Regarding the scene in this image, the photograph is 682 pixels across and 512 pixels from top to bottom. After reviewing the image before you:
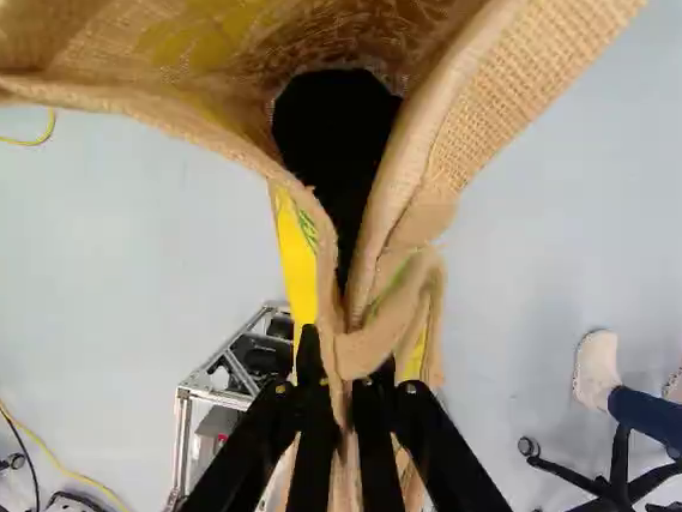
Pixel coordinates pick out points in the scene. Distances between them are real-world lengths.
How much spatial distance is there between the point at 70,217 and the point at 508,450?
1940mm

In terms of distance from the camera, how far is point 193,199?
41.09 inches

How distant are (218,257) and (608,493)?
1675 millimetres

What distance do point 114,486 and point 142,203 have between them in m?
1.338

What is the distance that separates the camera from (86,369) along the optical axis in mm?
1184

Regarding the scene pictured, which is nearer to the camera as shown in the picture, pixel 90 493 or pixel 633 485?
pixel 633 485

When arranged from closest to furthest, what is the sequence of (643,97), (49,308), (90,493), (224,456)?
(224,456) → (643,97) → (49,308) → (90,493)

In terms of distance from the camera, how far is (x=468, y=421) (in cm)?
109.6

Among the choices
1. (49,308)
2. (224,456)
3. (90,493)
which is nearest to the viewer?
(224,456)

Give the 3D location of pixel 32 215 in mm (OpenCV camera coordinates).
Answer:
(-1186, -157, 1095)

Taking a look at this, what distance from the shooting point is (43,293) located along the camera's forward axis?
1142 millimetres

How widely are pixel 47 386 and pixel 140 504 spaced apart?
27.45 inches

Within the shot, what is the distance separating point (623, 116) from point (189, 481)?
1.535 m

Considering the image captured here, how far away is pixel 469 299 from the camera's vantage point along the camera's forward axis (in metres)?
1.016

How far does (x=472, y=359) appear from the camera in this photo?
105.2 cm

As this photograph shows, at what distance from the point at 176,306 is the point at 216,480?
3.906 feet

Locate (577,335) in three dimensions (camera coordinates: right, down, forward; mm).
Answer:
(857, 287, 1005)

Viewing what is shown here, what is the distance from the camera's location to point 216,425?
61.3cm

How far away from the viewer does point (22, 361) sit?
120.1 centimetres

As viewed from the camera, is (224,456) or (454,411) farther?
(454,411)

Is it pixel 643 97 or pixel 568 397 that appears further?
pixel 568 397

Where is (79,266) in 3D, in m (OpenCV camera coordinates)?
(-1.017, 0.043, 1.114)

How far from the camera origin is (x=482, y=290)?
1.007 metres
